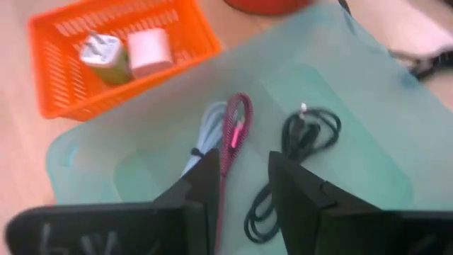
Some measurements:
Would it be wrong to say the part of the teal bin @ (x=368, y=127) is in the right half of the picture?
A) yes B) no
B)
To keep the part of the orange bin @ (x=57, y=84) in view, which half of the photo should you cover, the right or left?
A) left B) right
B)
